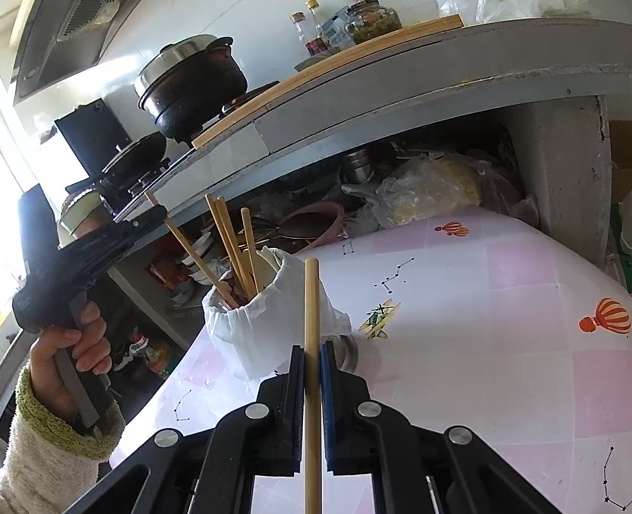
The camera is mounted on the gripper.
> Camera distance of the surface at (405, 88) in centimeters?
roughly 29.0 cm
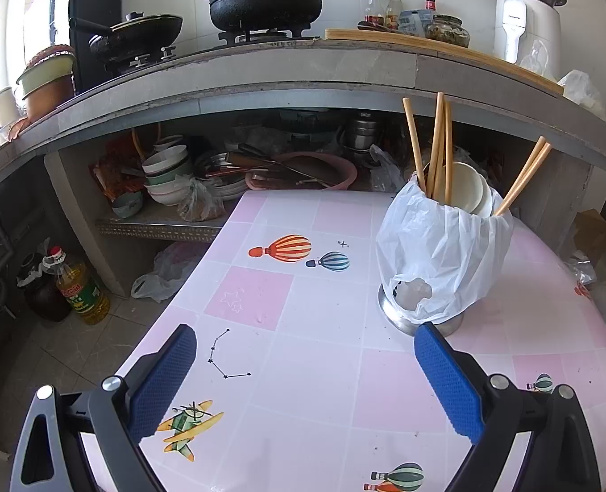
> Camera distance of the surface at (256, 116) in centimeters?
roughly 82.5 cm
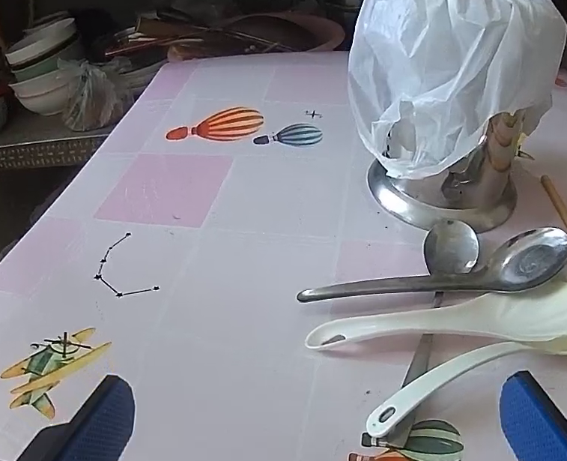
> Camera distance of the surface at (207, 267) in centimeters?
roughly 30.1 cm
